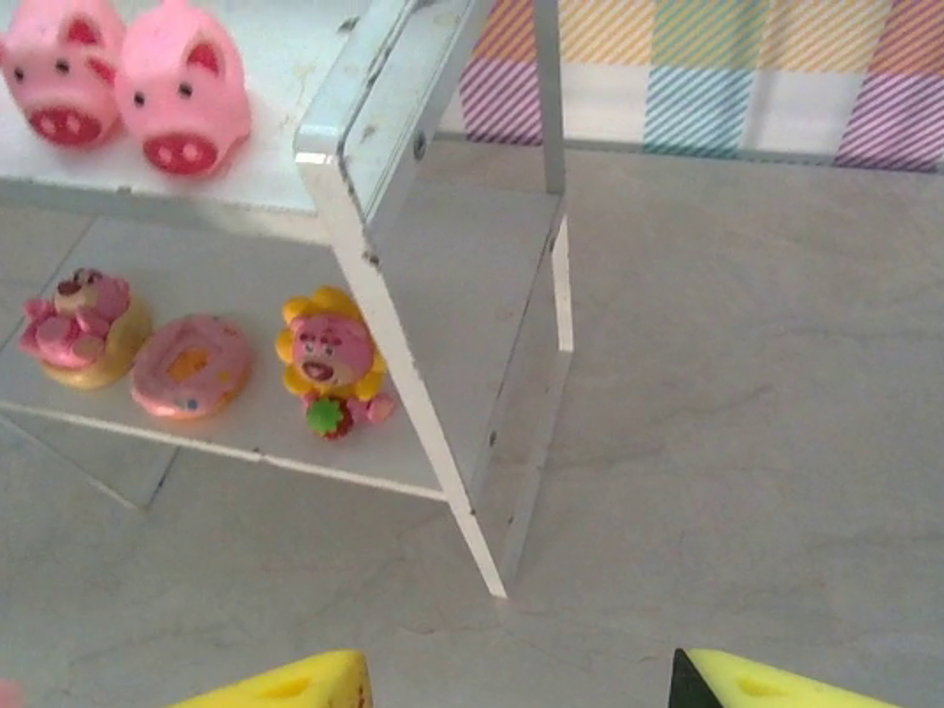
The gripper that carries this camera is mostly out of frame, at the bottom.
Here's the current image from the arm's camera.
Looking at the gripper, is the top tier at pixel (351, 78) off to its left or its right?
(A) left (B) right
A
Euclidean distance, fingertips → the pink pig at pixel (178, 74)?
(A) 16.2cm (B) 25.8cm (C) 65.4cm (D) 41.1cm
A
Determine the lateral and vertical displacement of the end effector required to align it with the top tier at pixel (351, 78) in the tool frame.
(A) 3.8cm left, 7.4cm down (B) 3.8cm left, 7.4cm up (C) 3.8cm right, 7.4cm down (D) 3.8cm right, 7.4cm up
B
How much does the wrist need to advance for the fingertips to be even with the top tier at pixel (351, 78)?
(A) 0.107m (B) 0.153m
A
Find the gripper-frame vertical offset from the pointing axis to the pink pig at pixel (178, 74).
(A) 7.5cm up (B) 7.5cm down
A
